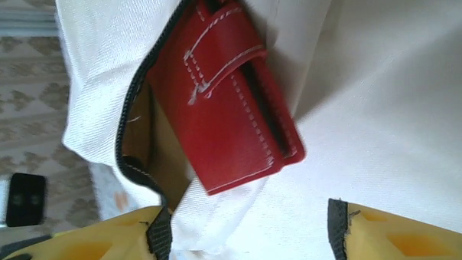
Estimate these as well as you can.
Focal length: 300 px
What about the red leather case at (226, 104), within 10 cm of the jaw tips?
Yep

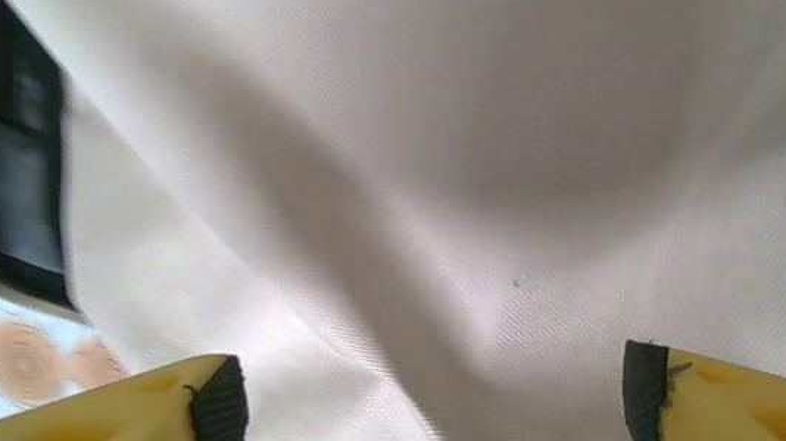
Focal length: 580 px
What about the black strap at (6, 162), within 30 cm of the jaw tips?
Yep

